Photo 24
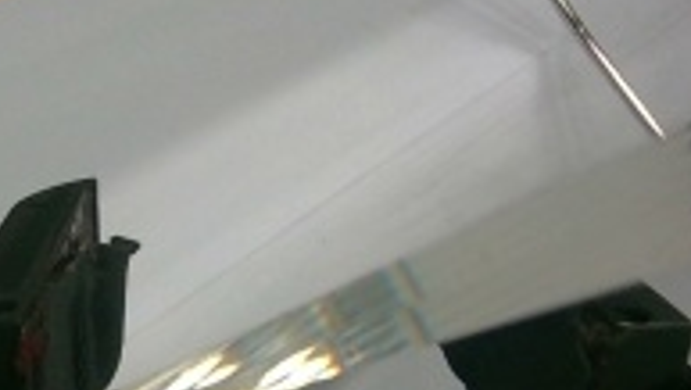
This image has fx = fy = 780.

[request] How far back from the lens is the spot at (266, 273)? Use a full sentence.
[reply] In camera coordinates, the spot at (266, 273) has a depth of 25.5 centimetres.
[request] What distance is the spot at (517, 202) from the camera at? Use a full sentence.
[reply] The spot at (517, 202) appears at a camera distance of 30.4 centimetres.
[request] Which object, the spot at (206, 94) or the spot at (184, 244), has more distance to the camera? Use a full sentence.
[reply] Of the spot at (206, 94) and the spot at (184, 244), the one with the larger depth is the spot at (206, 94).
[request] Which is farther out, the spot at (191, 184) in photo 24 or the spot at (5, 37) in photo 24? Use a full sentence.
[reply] Checking the spot at (191, 184) in photo 24 against the spot at (5, 37) in photo 24, the farther from the camera turns out to be the spot at (5, 37) in photo 24.
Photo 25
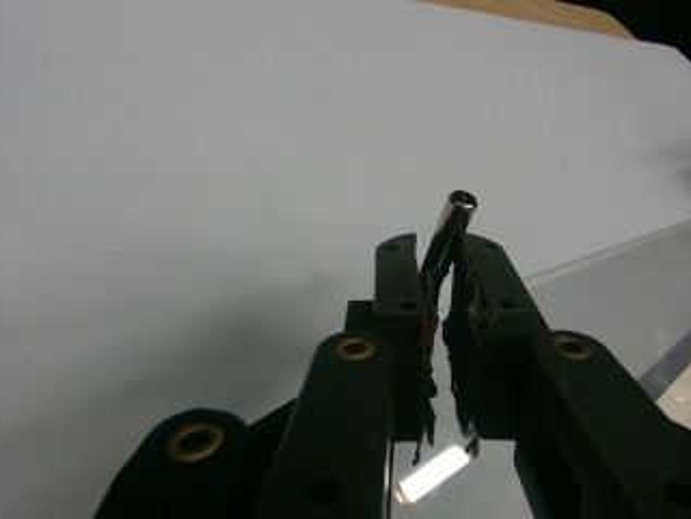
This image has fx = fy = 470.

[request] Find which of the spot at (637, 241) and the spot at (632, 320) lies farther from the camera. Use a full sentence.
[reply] Of the spot at (637, 241) and the spot at (632, 320), the camera is farther from the spot at (637, 241).
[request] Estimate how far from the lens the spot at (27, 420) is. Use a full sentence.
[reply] The camera sees the spot at (27, 420) at a depth of 10.8 centimetres.
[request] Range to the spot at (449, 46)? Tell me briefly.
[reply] The depth of the spot at (449, 46) is 29.0 centimetres.
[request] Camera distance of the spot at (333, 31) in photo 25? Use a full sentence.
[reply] The z-distance from the camera to the spot at (333, 31) in photo 25 is 24.8 centimetres.
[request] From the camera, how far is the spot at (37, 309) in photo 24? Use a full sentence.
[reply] From where the picture was taken, the spot at (37, 309) in photo 24 is about 7.5 centimetres away.
